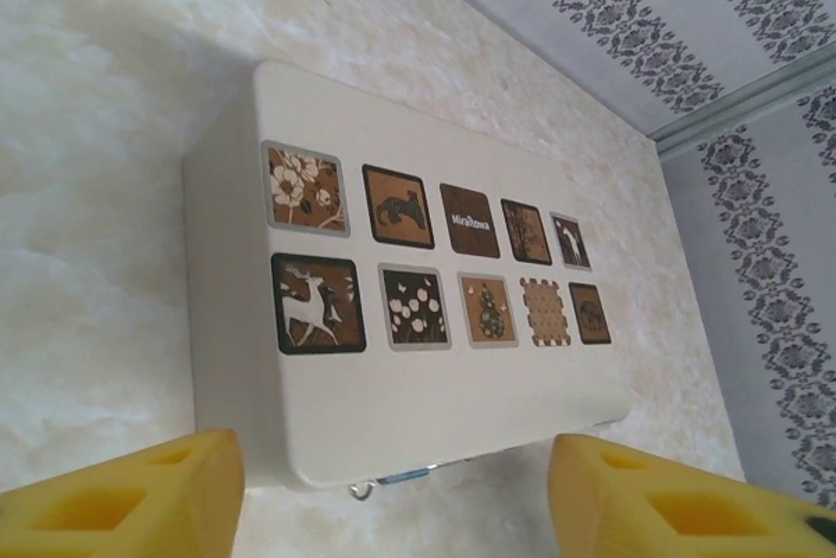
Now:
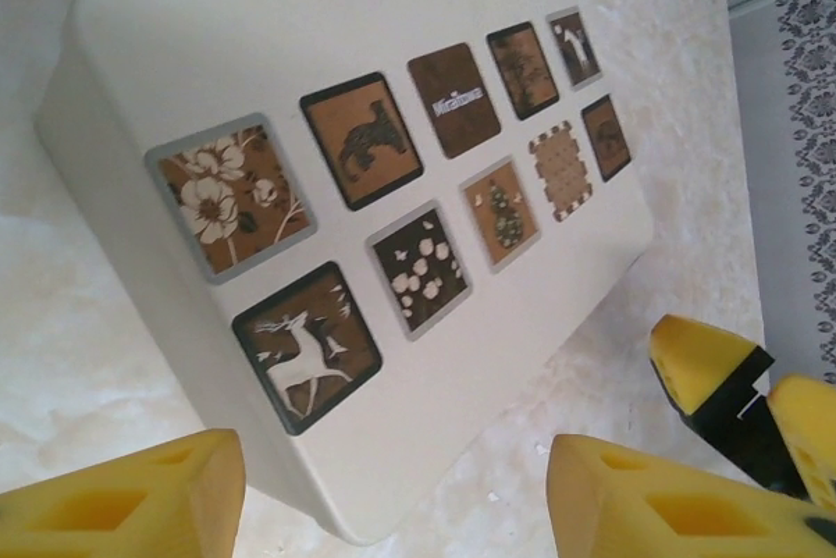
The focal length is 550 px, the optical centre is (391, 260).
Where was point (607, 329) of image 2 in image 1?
hidden
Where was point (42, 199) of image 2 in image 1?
[63, 243]
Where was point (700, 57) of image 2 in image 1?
[637, 187]
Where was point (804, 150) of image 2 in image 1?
[743, 267]
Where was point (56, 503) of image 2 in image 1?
on the gripper
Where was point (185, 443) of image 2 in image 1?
on the gripper
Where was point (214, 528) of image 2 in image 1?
on the gripper
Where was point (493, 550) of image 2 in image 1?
out of view
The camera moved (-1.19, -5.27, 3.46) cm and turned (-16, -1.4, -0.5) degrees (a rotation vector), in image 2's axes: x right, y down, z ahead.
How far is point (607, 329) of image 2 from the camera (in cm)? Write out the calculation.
In image 1: hidden, so can't triangulate
Estimated depth ≈ 42.1 cm
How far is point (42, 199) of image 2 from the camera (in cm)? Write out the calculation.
In image 1: (63, 243)
Lens distortion: small
With the camera's turn undone = (63, 243) rotated by (16, 1.4, 0.5) degrees = (66, 82)
Disparity in y = 82 − 199 = -117 px
Pixels from centre = 82 − 260 = -178 px
Depth = (focal length × move down − pixels from centre × move ahead) ÷ disparity = (550 × (-5.27) − (-178) × 3.46) ÷ (-117) = (-2898.5 − (-615.88)) ÷ (-117) = -2282.62 ÷ (-117) = 19.5 cm
